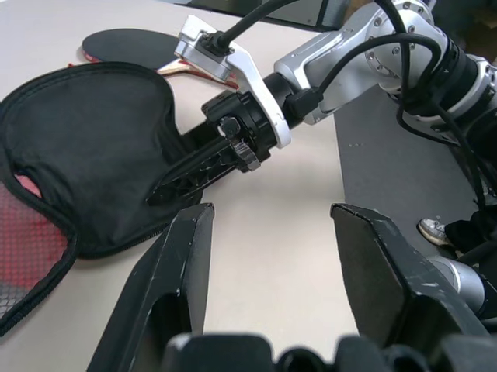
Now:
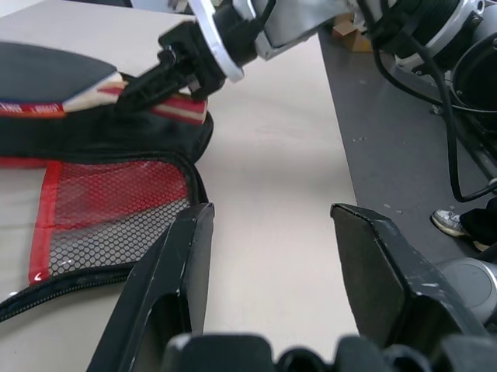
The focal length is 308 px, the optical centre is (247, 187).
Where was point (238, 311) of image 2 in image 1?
[230, 280]
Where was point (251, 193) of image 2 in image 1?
[248, 181]
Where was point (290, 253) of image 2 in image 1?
[279, 236]
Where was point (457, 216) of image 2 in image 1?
[442, 226]
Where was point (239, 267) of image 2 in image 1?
[233, 244]
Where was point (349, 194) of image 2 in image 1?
[336, 190]
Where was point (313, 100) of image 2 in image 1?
hidden
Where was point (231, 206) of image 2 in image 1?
[229, 191]
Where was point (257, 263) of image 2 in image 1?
[249, 242]
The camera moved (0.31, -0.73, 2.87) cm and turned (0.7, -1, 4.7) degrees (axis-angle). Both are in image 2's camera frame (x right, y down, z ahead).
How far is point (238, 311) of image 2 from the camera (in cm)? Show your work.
Same point in image 1: (230, 280)
Lens distortion: small
Corrected for the turn = (230, 280) rotated by (-0.7, 1, -4.7) degrees = (243, 285)
Disparity in y = 285 - 311 = -26 px
Pixels from centre = 285 - 187 = 98 px
Depth = (focal length * move down - pixels from centre * move ahead) / disparity = (308 * (-0.73) - 98 * 2.87) / (-26) = (-224.84 - 281.26) / (-26) = -506.1 / (-26) = 19.5 cm
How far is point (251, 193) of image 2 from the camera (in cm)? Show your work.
Same point in image 1: (248, 181)
Lens distortion: small
Corrected for the turn = (248, 181) rotated by (-0.7, 1, -4.7) degrees = (253, 184)
Disparity in y = 184 - 193 = -9 px, too small to triangulate
Depth ~ 27.2 cm
